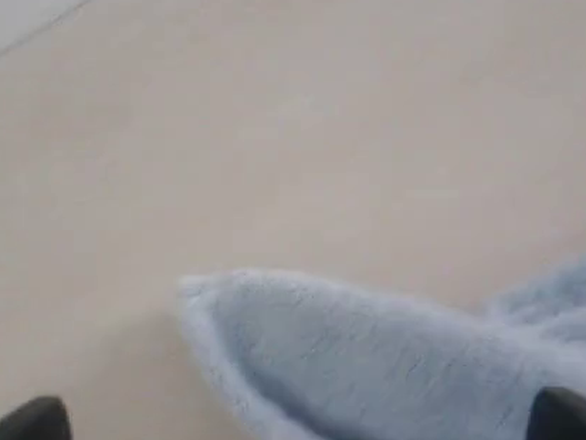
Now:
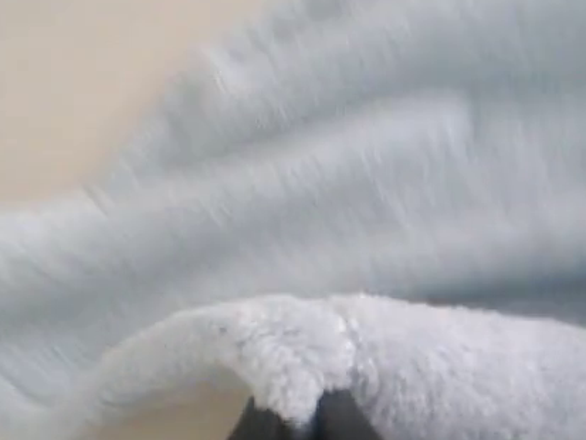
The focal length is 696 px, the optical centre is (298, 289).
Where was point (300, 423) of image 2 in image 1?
moved
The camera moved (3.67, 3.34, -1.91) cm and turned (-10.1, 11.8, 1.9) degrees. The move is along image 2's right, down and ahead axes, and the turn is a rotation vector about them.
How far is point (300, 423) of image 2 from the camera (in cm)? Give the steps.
Same point in image 1: it moved, so can't triangulate
Depth ≈ 11.1 cm
